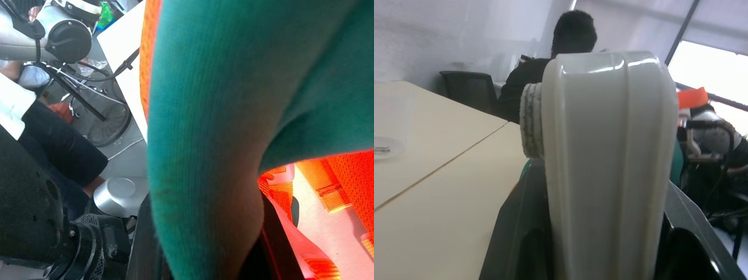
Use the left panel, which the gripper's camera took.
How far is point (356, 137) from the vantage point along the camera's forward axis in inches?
2.68

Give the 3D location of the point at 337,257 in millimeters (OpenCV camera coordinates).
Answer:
(138, 106, 204)

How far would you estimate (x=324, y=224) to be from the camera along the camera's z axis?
0.222m

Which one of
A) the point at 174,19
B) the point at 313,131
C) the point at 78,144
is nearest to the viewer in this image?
the point at 174,19

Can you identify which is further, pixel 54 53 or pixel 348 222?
pixel 54 53

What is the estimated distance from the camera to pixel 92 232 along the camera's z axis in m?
0.299

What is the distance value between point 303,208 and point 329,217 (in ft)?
0.078

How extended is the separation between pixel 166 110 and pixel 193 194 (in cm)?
2.1

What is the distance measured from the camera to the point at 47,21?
0.324m

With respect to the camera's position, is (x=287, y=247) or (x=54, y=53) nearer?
(x=287, y=247)

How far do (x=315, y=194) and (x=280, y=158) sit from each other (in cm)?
20.6

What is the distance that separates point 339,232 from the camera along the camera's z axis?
0.213 m

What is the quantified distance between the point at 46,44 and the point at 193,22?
37.0 cm

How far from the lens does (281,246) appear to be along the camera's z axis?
62 mm

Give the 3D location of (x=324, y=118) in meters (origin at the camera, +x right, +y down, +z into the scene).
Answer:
(0.040, -0.006, 0.065)

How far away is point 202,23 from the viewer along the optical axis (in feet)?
0.153

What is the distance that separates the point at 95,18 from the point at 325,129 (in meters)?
0.370

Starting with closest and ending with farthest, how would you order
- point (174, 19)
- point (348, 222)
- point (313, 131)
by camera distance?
point (174, 19), point (313, 131), point (348, 222)

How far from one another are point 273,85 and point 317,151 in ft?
0.095

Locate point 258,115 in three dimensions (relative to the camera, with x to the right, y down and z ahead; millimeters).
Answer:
(19, -6, 58)

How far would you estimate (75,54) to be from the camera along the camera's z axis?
353 mm

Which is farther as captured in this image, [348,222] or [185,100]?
[348,222]

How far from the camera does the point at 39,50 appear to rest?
338 millimetres
